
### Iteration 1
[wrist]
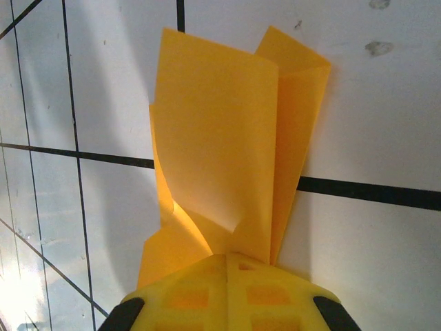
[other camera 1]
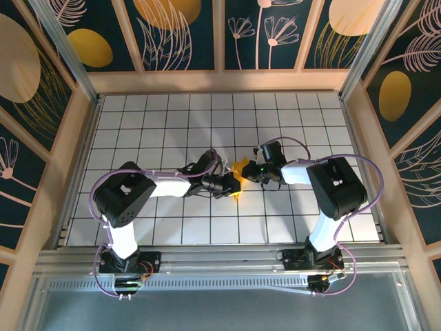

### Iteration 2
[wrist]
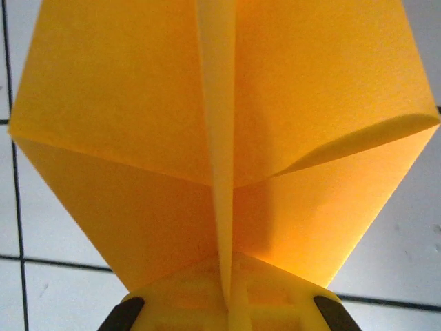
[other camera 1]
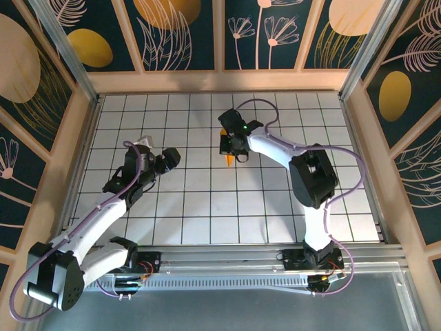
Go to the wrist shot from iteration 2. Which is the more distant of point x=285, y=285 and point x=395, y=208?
point x=395, y=208
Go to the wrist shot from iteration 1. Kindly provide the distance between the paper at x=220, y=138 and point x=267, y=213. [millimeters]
26
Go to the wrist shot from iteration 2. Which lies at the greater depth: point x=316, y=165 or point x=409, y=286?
point x=409, y=286
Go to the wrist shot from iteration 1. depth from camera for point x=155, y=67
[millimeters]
108
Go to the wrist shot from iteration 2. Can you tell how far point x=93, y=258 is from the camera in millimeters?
184
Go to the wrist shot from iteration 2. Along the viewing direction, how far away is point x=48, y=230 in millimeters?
190
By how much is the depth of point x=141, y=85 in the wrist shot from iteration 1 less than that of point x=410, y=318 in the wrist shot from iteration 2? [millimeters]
25
